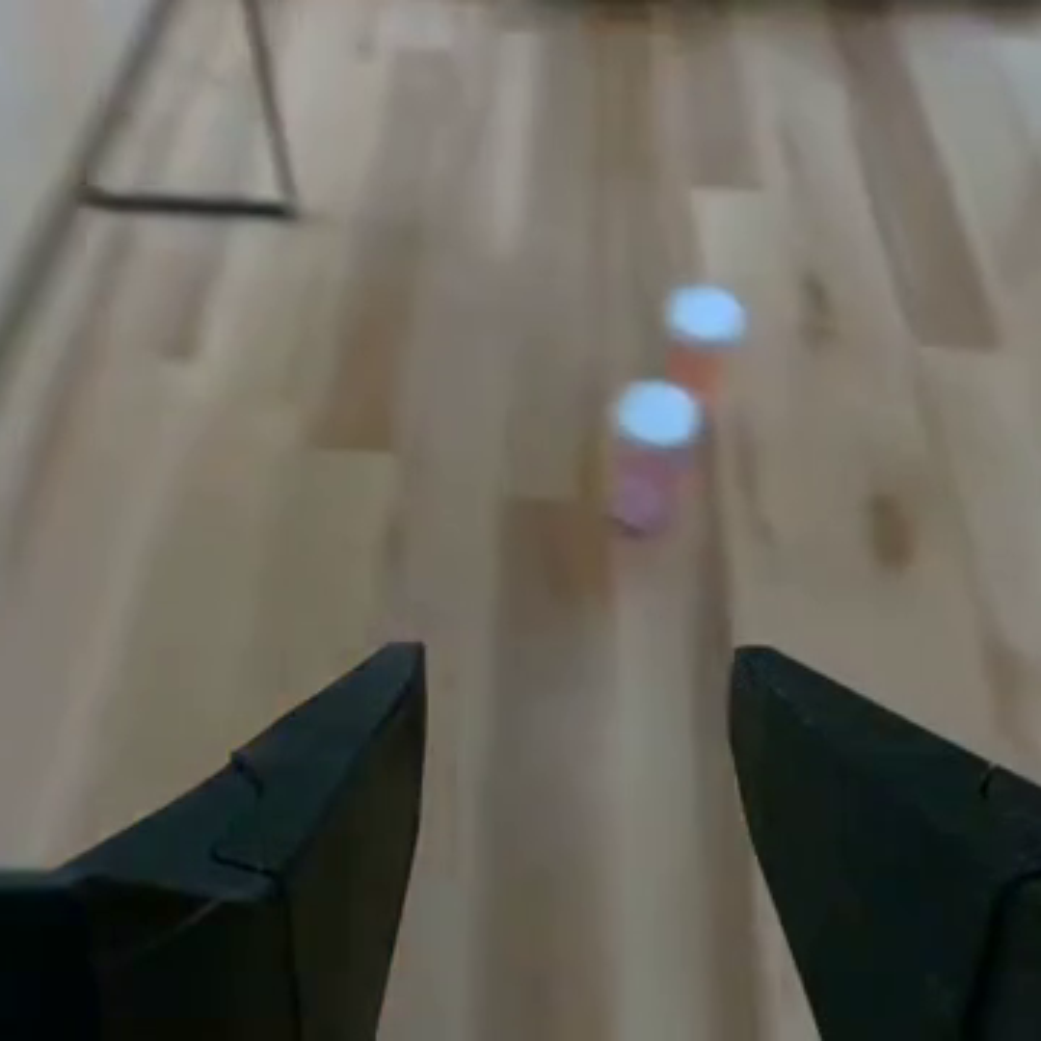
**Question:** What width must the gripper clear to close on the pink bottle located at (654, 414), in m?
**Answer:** The pink bottle located at (654, 414): about 0.025 metres.

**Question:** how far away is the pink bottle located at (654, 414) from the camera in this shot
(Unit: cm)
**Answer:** I'd estimate 31.3 centimetres.

